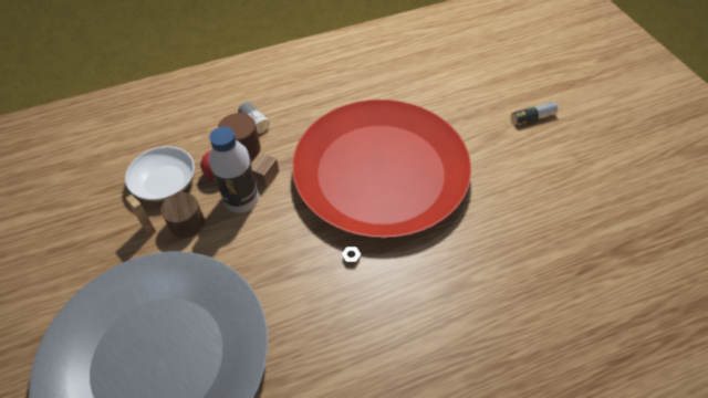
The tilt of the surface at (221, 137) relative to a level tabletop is 1°.
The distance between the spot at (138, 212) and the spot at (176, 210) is 0.045 meters.
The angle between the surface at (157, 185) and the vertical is 90°.
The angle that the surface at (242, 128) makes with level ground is 0°.
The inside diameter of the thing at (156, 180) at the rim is 0.091 meters.
